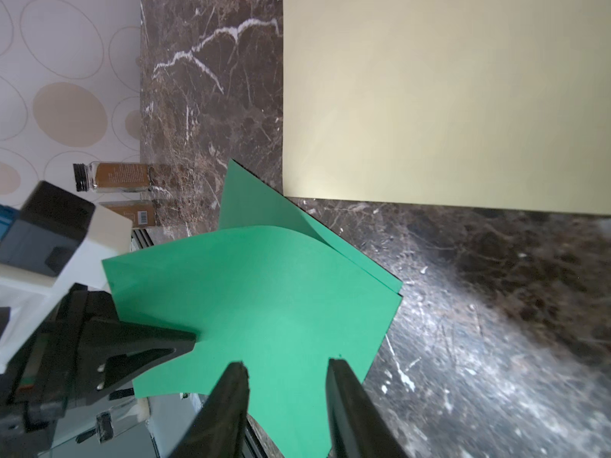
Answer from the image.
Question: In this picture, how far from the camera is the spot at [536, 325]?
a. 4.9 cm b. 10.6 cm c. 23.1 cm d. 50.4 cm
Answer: b.

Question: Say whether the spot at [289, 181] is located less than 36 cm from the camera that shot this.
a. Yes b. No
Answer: a.

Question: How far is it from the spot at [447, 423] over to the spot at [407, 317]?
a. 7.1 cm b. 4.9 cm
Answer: b.

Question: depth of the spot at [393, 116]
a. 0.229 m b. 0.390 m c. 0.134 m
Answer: c.

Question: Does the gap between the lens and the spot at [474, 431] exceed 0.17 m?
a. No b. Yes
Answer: a.

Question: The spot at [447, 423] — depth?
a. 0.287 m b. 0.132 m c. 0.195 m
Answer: b.

